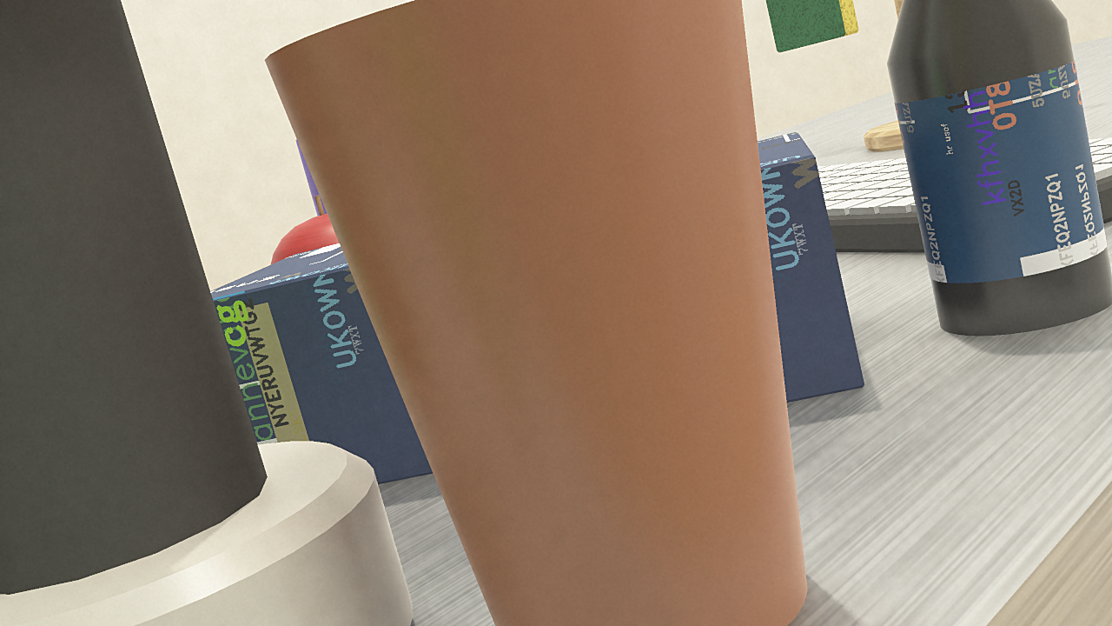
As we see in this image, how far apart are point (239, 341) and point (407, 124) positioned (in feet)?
0.600

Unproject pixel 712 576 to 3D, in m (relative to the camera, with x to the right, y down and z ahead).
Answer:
(0.023, 0.039, 0.179)

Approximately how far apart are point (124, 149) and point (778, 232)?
0.164 m

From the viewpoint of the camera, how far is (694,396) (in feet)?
0.565

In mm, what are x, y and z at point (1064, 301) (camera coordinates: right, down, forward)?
(134, -3, 314)

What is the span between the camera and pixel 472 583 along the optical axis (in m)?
0.241

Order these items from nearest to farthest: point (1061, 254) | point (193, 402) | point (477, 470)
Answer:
point (477, 470) → point (193, 402) → point (1061, 254)

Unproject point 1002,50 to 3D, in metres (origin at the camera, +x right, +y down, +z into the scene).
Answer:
(0.113, -0.066, 0.303)

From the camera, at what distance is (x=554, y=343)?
0.546ft

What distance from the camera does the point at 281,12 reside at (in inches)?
123.48

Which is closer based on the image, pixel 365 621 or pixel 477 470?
pixel 477 470

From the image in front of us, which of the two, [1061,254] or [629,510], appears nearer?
[629,510]

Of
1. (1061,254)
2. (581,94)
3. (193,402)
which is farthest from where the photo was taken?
(1061,254)

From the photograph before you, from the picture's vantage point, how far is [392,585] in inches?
8.37

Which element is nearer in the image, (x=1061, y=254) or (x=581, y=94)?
(x=581, y=94)

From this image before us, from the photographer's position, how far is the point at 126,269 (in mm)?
192

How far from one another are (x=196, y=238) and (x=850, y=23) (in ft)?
8.454

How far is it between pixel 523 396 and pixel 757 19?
10.940 ft

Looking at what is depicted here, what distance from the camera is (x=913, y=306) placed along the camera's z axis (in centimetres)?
37.6

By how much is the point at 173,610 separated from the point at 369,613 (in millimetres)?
37

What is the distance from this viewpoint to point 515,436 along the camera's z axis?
17.3cm

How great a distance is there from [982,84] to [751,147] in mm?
152

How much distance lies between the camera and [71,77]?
7.38 inches
